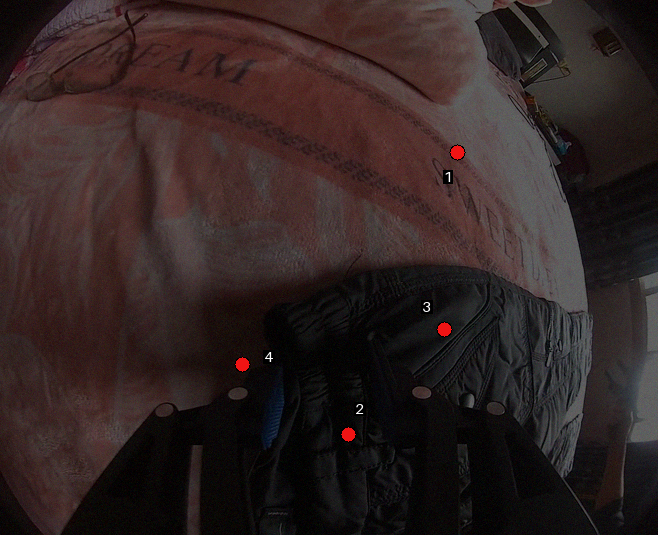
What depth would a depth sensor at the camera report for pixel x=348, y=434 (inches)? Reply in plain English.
Estimated at 4.0 in.
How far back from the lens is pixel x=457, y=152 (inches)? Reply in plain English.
9.1 in or so.
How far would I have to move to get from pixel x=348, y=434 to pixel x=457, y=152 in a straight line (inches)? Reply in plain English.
I'd say 11.2 in.
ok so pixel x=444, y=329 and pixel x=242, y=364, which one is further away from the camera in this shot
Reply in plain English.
Pixel x=444, y=329 is farther.
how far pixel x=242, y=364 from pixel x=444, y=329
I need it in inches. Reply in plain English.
Close to 4.5 in.
